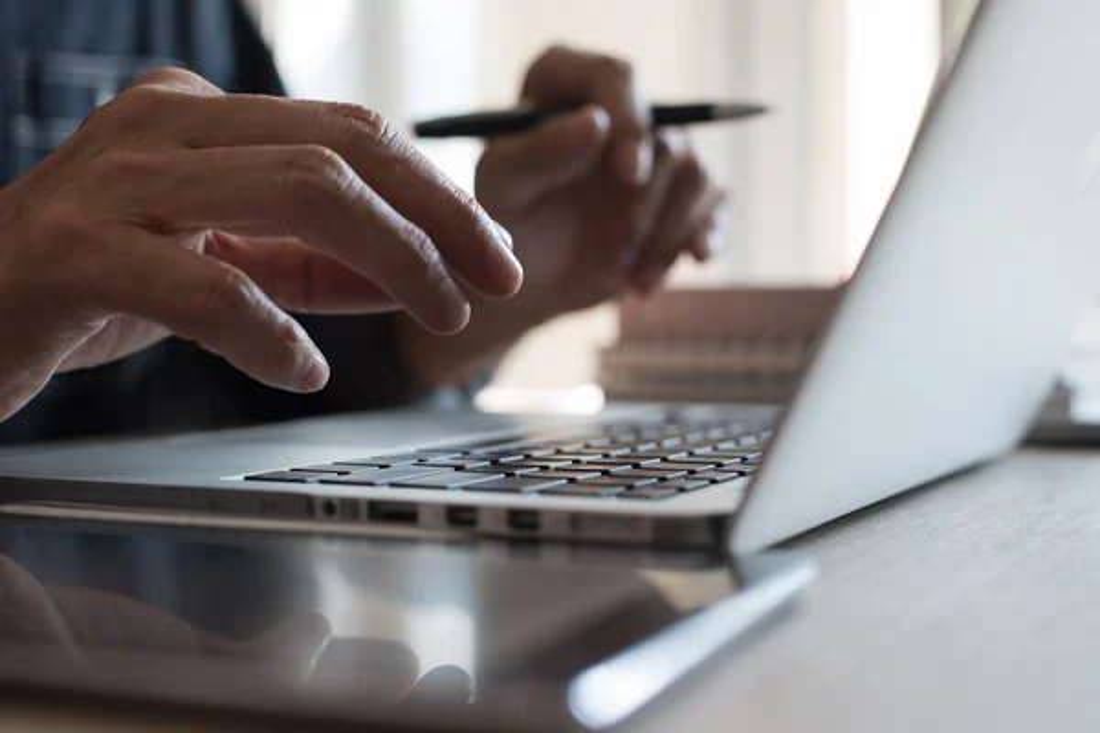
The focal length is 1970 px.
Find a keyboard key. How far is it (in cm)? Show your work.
Pixel: (387, 475)
Opposite edges: (323, 482), (451, 470)
Apparent span = sqrt((451 - 323)**2 + (482 - 470)**2) = 129 px
Physical span ~ 3.4 cm
Distance = focal length * physical span / apparent span = 1970 * 3.4 / 129 = 51.9 cm
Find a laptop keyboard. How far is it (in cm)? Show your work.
Pixel: (561, 464)
Opposite edges: (246, 479), (763, 449)
Apparent span = sqrt((763 - 246)**2 + (479 - 449)**2) = 518 px
Physical span ~ 14.0 cm
Distance = focal length * physical span / apparent span = 1970 * 14.0 / 518 = 53.2 cm
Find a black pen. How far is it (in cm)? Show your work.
Pixel: (538, 114)
Opposite edges: (413, 129), (765, 110)
Apparent span = sqrt((765 - 413)**2 + (129 - 110)**2) = 353 px
Physical span ~ 14.0 cm
Distance = focal length * physical span / apparent span = 1970 * 14.0 / 353 = 78.1 cm
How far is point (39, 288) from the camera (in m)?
0.53
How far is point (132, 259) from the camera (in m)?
0.53
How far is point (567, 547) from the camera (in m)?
0.47
